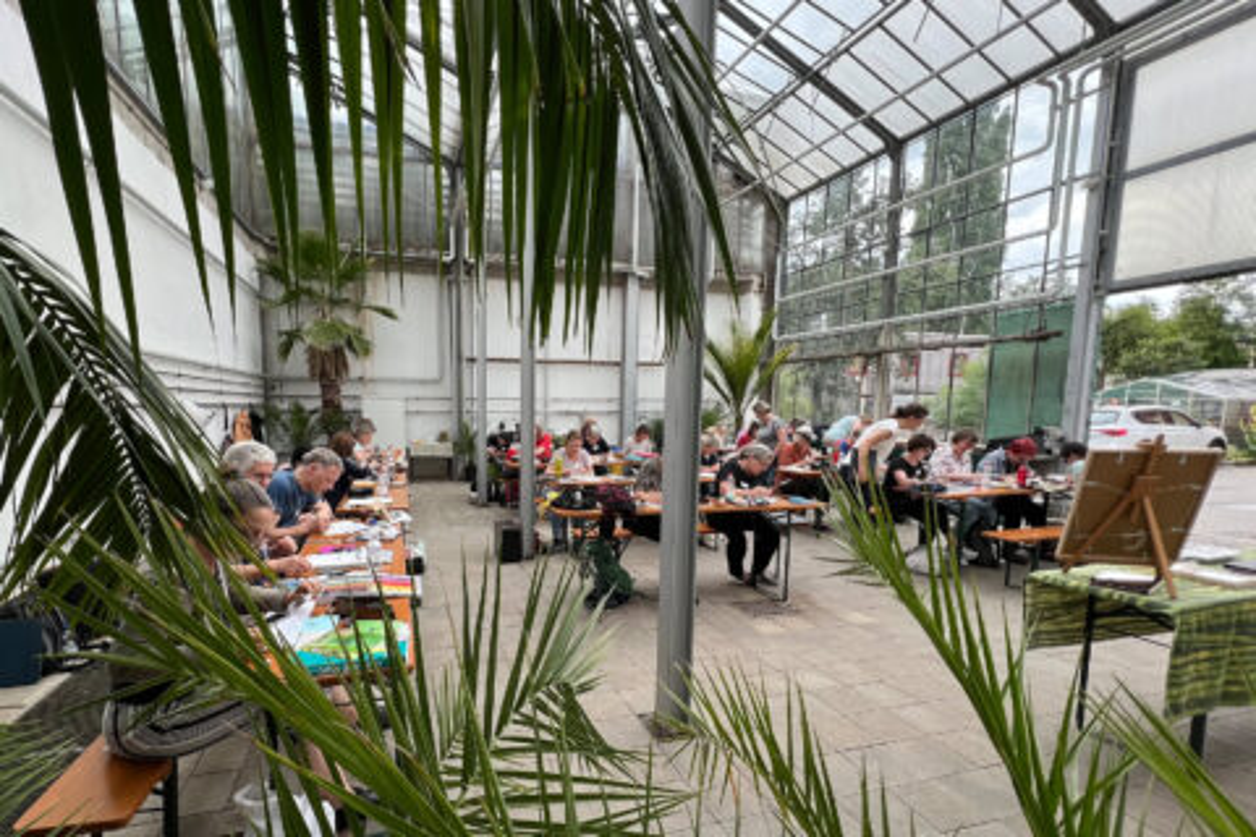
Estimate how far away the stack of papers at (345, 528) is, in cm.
399.4
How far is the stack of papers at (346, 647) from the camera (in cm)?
200.7
